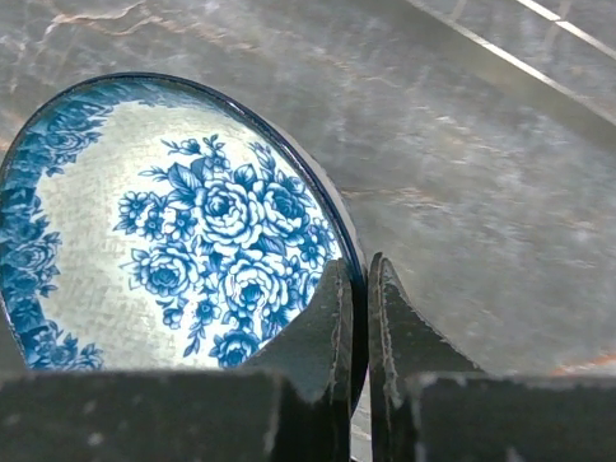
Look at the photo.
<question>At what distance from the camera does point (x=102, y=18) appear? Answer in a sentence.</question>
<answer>Point (x=102, y=18) is at a depth of 26.1 centimetres.</answer>
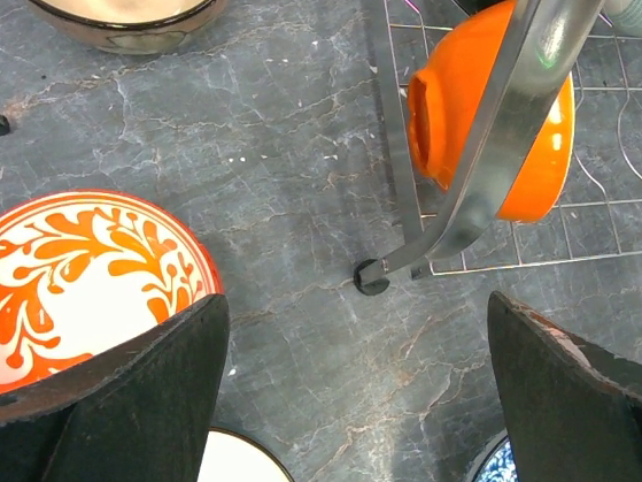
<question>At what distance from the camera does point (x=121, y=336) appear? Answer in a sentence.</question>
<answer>Point (x=121, y=336) is at a depth of 27.1 centimetres.</answer>
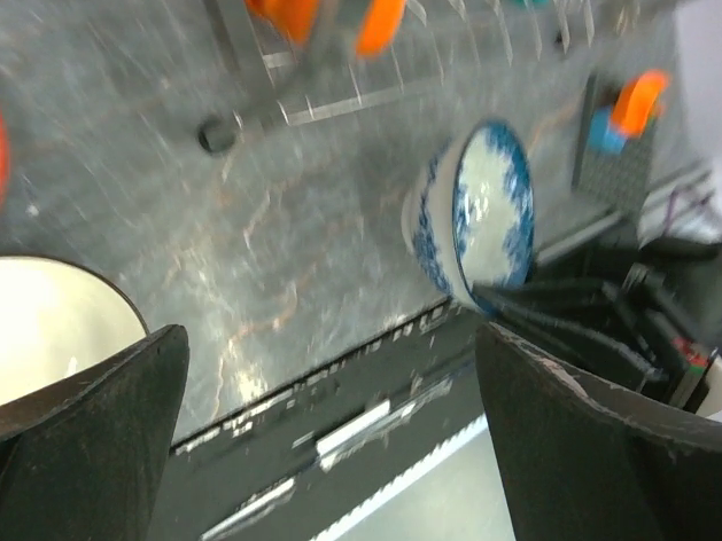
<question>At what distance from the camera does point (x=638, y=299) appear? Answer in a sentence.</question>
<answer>Point (x=638, y=299) is at a depth of 29.4 centimetres.</answer>
